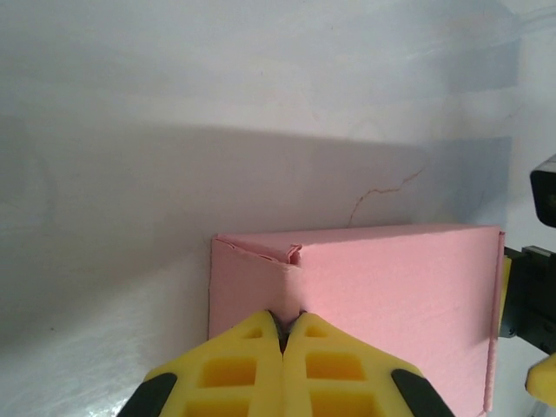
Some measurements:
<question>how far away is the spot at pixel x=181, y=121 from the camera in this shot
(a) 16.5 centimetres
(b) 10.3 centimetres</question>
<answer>(b) 10.3 centimetres</answer>
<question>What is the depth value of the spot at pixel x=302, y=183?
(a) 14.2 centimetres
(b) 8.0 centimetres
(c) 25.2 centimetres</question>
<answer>(a) 14.2 centimetres</answer>
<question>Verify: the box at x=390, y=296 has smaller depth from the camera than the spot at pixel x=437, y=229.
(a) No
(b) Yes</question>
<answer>(b) Yes</answer>
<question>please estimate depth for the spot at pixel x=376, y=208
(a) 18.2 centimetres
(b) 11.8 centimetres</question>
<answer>(a) 18.2 centimetres</answer>
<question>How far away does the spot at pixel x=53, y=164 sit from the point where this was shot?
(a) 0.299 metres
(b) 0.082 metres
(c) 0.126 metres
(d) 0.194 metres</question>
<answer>(b) 0.082 metres</answer>
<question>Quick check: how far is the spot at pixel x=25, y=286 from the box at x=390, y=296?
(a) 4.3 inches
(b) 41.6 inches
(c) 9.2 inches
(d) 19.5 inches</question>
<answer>(a) 4.3 inches</answer>
